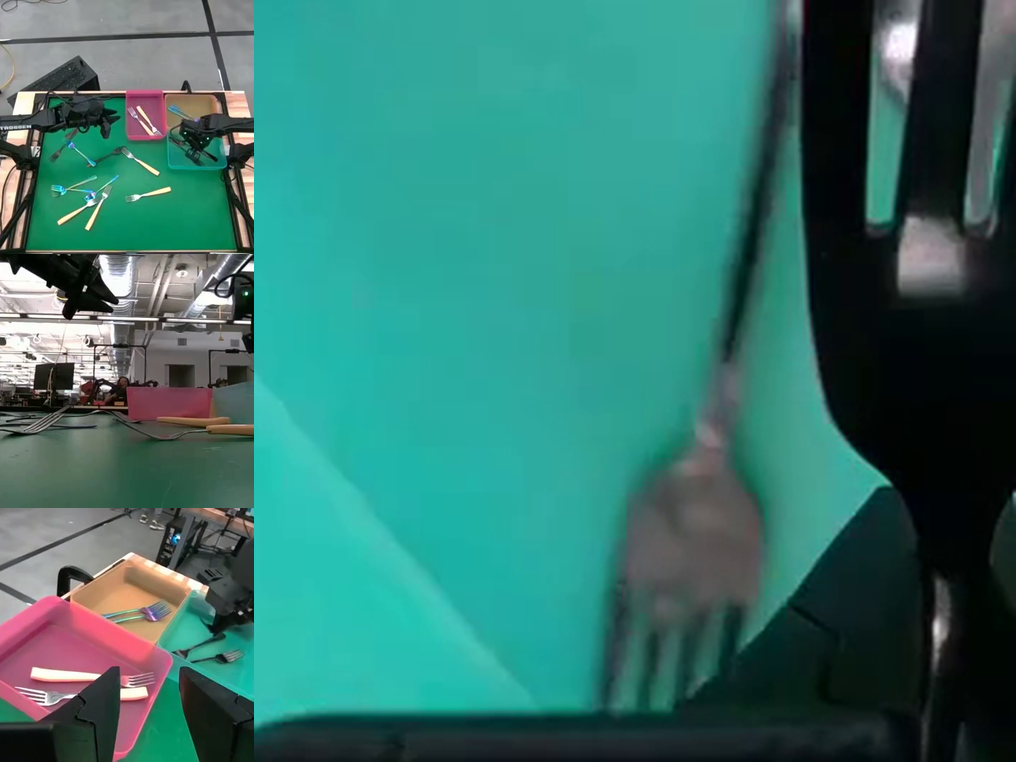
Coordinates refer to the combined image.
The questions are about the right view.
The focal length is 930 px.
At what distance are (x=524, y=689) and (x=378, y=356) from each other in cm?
6.8

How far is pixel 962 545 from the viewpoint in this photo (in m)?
0.082

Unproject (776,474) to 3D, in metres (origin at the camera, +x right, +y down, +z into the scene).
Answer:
(0.026, 0.017, 0.167)

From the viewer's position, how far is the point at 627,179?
0.155 metres

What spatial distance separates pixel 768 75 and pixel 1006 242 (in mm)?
80

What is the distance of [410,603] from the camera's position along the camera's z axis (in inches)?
7.23

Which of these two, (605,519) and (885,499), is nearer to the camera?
(885,499)

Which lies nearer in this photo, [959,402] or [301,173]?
[959,402]

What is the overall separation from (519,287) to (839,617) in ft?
0.343

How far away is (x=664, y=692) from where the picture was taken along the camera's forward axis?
0.181 meters

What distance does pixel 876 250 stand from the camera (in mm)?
78

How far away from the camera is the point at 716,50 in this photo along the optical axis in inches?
5.77

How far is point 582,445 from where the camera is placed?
17.0 cm

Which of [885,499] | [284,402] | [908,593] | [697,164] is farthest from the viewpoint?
[284,402]

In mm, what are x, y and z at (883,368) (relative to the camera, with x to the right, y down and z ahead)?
(22, -1, 80)

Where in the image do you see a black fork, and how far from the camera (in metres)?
(972, 362), 0.078 metres

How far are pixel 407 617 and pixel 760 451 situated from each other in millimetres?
73

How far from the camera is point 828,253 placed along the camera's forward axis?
80 mm
